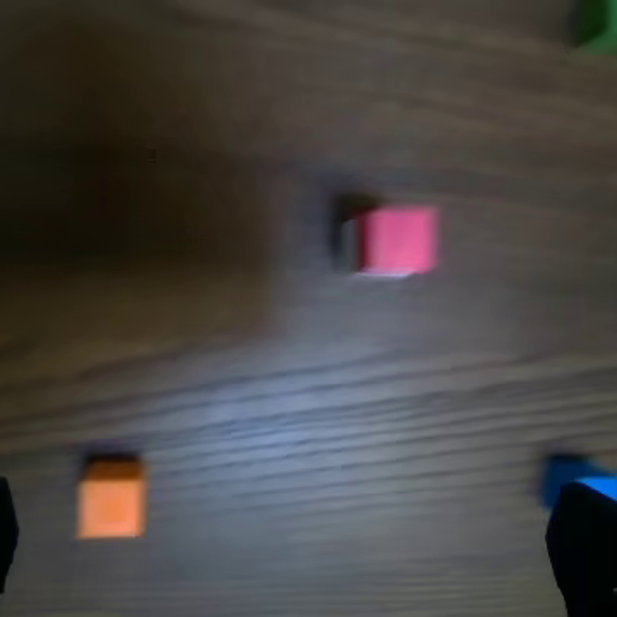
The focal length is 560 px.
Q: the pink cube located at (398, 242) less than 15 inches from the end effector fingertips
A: Yes.
